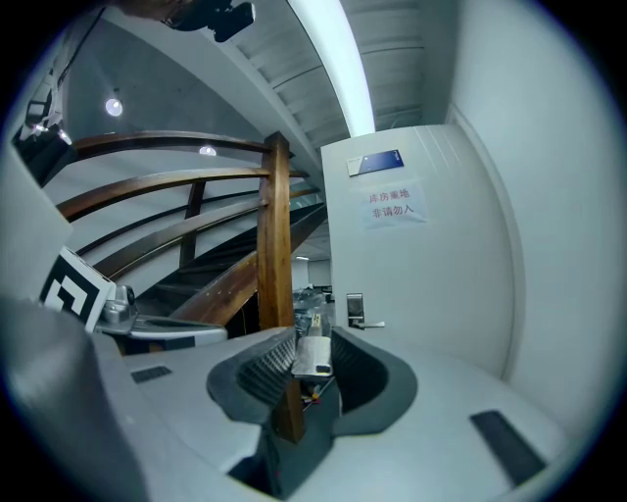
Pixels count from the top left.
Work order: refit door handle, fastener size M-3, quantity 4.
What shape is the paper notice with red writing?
The notice is rectangular.
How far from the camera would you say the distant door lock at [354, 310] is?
It's about 59.9 cm away.
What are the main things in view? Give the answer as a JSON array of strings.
["door", "door handle", "paper notice", "blue and white sign", "wooden railing", "ceiling lights", "black-and-white marker", "gripper jaws"]
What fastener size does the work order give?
M-3
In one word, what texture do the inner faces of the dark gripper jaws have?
Ridged
